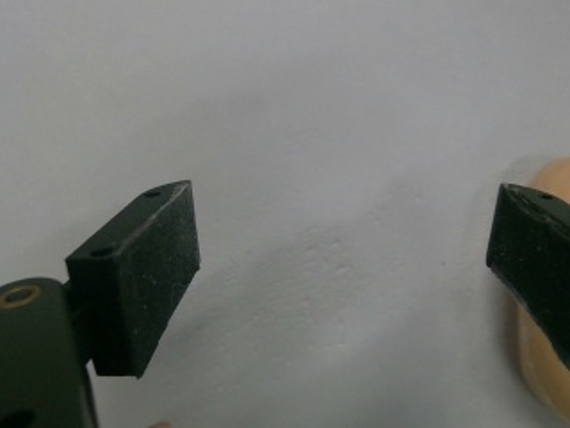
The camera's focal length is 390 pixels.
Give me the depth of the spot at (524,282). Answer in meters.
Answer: About 0.086 m
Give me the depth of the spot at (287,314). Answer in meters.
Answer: About 0.126 m
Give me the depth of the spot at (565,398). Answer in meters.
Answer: About 0.098 m
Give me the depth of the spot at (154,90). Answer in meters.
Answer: About 0.160 m
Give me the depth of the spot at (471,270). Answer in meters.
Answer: About 0.133 m
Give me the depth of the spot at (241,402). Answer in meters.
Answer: About 0.116 m
